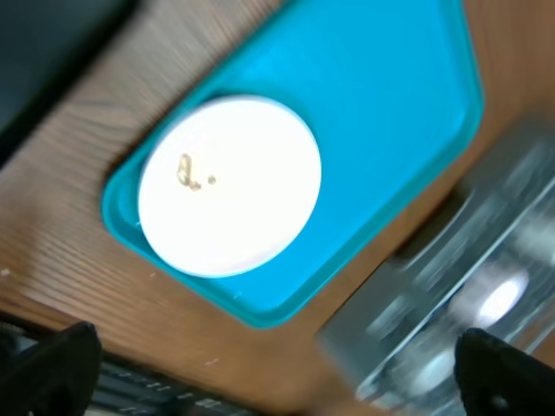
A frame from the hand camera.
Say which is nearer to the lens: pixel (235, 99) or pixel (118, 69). pixel (118, 69)
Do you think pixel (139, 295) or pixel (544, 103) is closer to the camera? pixel (139, 295)
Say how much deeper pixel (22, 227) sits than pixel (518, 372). about 23.3 centimetres
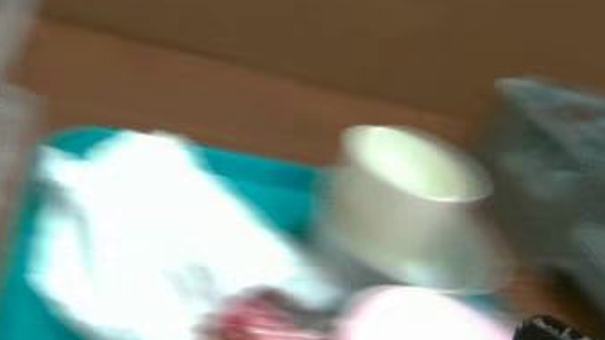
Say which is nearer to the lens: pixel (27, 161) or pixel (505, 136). pixel (27, 161)
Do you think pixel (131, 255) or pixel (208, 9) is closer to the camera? pixel (131, 255)
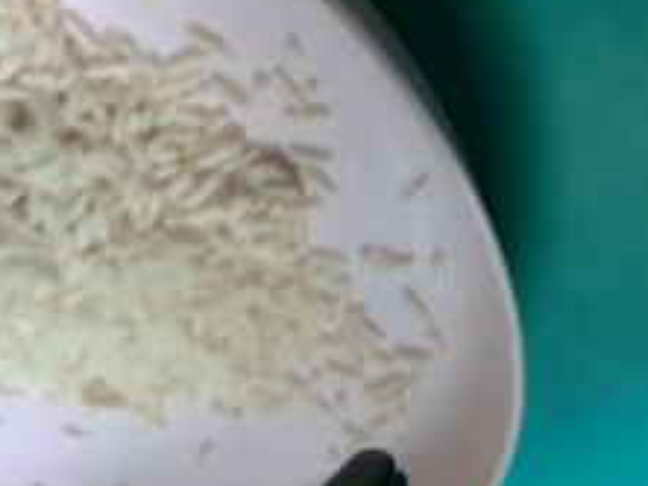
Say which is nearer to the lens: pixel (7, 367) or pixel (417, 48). pixel (417, 48)
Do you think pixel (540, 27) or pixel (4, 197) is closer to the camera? pixel (540, 27)
